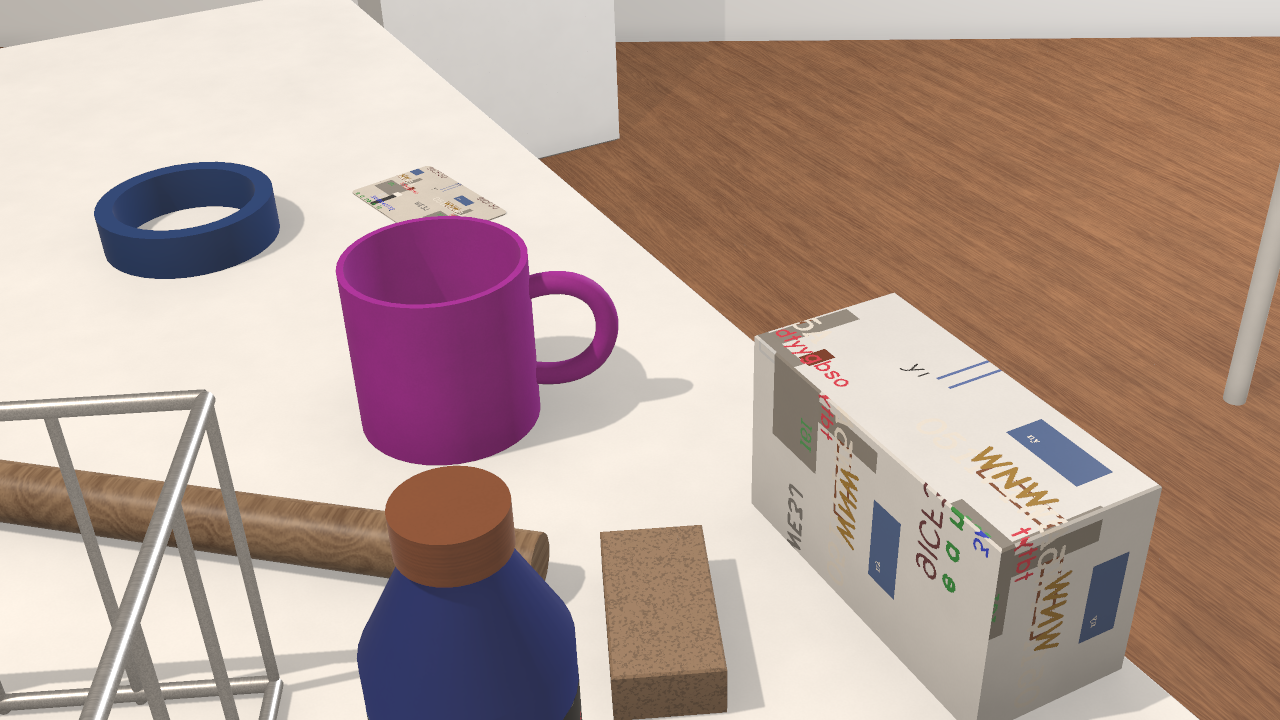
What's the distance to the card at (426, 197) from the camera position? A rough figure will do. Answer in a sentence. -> Relative to the camera, the card at (426, 197) sits at a depth of 80 centimeters.
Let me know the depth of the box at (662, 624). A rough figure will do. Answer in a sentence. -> In camera coordinates, the box at (662, 624) has a depth of 47 centimeters.
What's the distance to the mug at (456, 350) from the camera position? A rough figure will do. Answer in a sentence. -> The mug at (456, 350) sits 56 centimeters from the camera.
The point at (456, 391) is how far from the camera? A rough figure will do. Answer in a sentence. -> The point at (456, 391) has a depth from the camera of 57 centimeters.
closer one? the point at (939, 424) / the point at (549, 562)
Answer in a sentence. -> In the depth comparison of the point at (939, 424) and the point at (549, 562), the closer one is the point at (939, 424).
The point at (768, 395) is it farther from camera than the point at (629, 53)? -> No.
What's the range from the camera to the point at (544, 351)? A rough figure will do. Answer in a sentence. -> The distance from the camera to the point at (544, 351) comes out to 66 centimeters.
